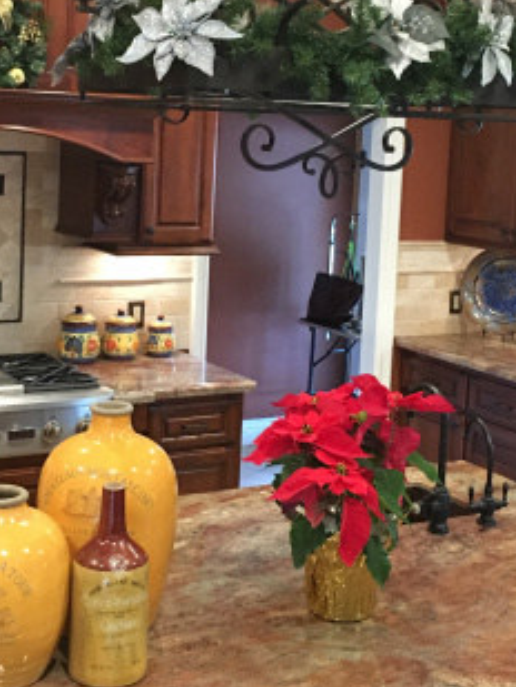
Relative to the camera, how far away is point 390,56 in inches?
74.6

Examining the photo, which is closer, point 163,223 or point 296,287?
point 163,223

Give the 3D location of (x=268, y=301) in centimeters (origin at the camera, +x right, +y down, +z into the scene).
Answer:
(6, -24, 669)

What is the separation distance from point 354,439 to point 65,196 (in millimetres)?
2671

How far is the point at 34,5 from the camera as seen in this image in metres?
3.92

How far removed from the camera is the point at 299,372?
6.87 meters

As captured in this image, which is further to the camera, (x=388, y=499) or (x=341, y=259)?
(x=341, y=259)

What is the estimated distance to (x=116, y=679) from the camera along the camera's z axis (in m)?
2.02

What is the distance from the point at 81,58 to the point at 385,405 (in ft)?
2.83

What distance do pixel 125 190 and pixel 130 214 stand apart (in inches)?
6.9

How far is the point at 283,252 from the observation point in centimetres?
668

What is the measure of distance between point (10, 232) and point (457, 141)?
89.8 inches

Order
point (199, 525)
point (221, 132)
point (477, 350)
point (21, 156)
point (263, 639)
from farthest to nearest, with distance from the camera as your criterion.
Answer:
point (221, 132) > point (477, 350) > point (21, 156) > point (199, 525) > point (263, 639)

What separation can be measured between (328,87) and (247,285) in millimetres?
4698

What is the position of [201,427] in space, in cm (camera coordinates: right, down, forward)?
(-21, 31, 446)

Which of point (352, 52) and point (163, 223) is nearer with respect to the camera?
point (352, 52)

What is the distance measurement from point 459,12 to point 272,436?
86 centimetres

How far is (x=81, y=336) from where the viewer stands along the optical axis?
4570 millimetres

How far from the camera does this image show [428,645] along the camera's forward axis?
2.27 meters

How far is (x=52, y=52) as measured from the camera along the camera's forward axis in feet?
13.8

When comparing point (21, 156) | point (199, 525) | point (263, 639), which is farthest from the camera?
point (21, 156)

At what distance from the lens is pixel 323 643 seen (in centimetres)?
225

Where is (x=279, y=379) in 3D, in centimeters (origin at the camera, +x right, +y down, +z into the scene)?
(12, 20, 684)
